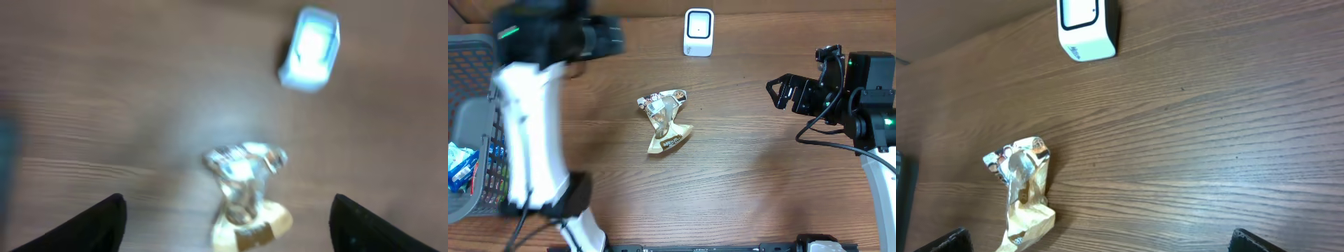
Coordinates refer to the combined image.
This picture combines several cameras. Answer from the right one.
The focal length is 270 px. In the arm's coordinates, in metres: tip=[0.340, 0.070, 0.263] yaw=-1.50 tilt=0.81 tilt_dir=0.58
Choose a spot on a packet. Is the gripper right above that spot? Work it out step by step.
Packet: at (1024, 200)
Spot straight below the gripper: (1200, 222)
Offset right in the image ~ -0.245 m
Offset up in the image ~ 0.030 m
Image right, in the arm's axes = (cos(yaw), sin(yaw)) = (cos(-1.50), sin(-1.50)) = (0.071, -0.997)
Image up, in the arm's axes = (-sin(yaw), cos(yaw)) = (0.997, 0.071)
Move = offset right * image right + offset up * image up = -0.245 * (0.071, -0.997) + 0.030 * (0.997, 0.071) = (0.013, 0.246) m
New position = tip + move = (0.340, 0.070) + (0.013, 0.246) = (0.353, 0.316) m
Length of the move = sqrt(0.013**2 + 0.246**2) = 0.246 m
Lined up (within 0.02 m)? 0.246 >= 0.02, so no
